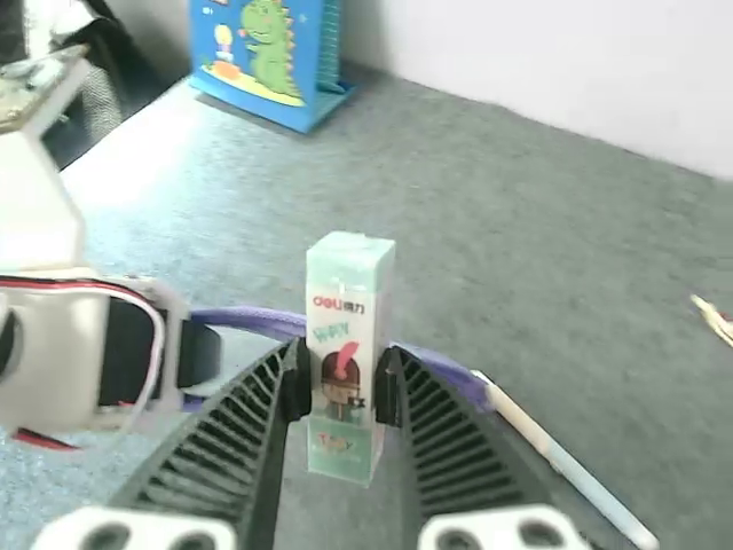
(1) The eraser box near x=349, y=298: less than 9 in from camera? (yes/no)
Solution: yes
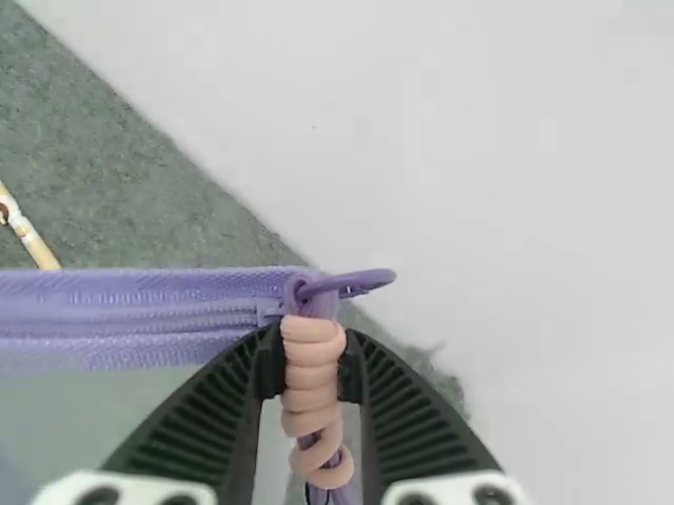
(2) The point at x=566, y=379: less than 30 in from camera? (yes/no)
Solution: yes
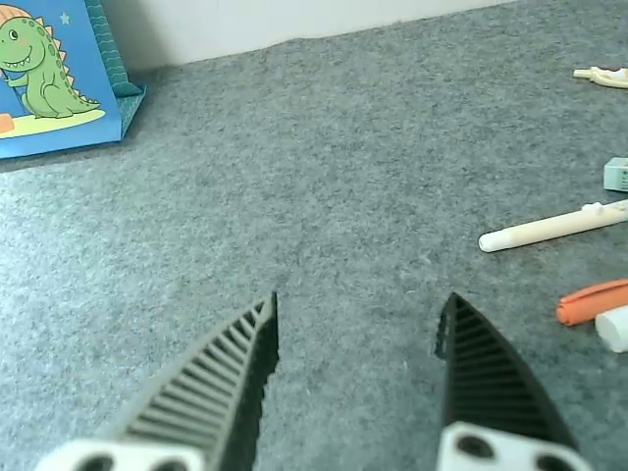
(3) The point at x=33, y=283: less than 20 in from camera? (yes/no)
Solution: yes
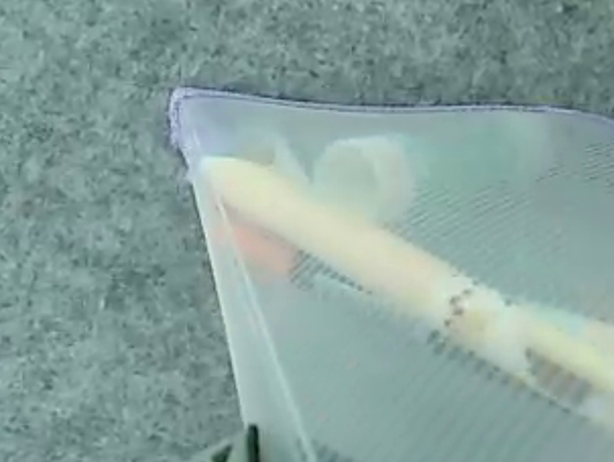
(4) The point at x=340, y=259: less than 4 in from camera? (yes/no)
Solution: no
